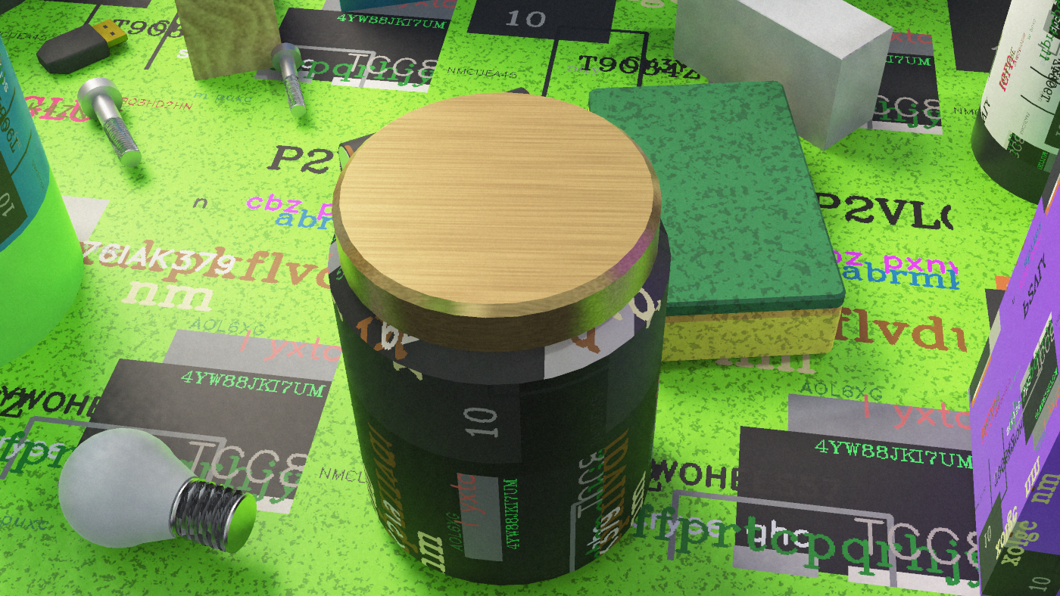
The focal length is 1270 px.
The camera sees the bolt at (x=288, y=67) at a depth of 19.2 inches.
The jar at (x=502, y=331) has a depth from the camera of 10.5 inches.
Looking at the bulb at (x=148, y=496) and the sponge at (x=734, y=219), what sits nearer the lens is the bulb.
